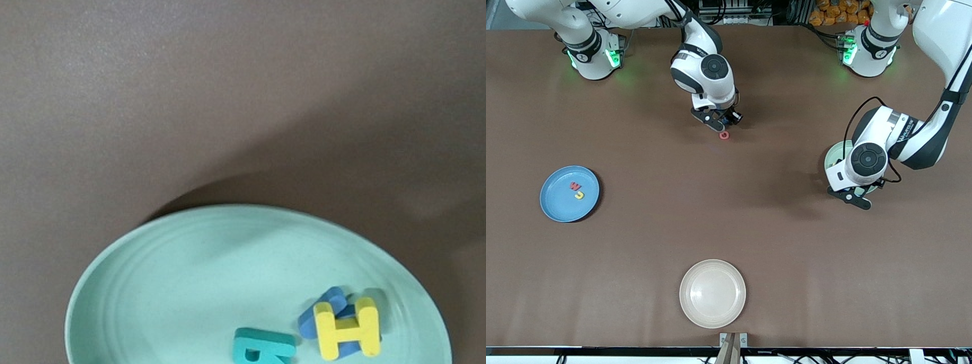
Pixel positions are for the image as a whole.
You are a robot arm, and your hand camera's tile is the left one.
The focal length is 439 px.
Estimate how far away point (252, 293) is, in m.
0.231
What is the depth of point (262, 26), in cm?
17.4
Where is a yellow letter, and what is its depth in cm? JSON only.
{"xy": [348, 328], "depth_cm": 21.2}
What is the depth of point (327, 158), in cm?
19.4
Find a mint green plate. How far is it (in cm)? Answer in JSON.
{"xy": [181, 322], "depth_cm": 24.9}
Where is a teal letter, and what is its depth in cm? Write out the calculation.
Location: (264, 352)
Edges: (233, 346), (293, 357)
Size in pixels = √((293 - 233)² + (357 - 346)²) = 61 px
True size ≈ 3.3 cm
Distance = focal length × true size / size in pixels = 439 × 3.3 / 61 = 23.7 cm
